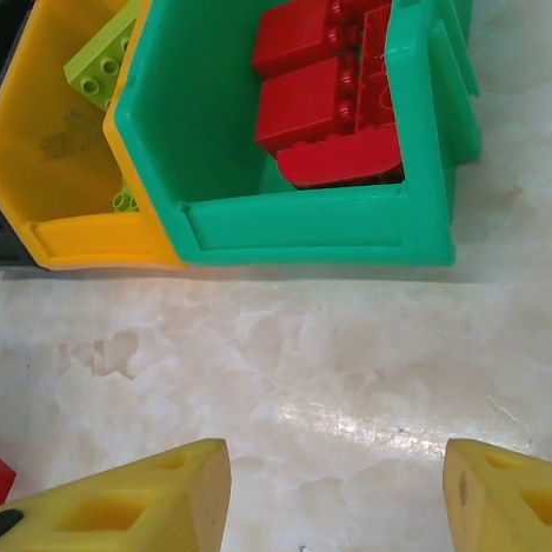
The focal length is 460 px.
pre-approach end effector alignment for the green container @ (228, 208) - 4.1 centimeters to the left and 2.2 centimeters up.
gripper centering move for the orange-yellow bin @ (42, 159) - 16.5 centimeters to the left and 2.5 centimeters up.
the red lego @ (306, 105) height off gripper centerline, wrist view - 5.7 centimeters up.
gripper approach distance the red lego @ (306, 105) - 13.8 centimeters.
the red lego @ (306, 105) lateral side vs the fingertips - Left.
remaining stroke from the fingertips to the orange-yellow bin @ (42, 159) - 19.7 centimeters.
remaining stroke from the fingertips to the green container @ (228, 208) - 10.7 centimeters.
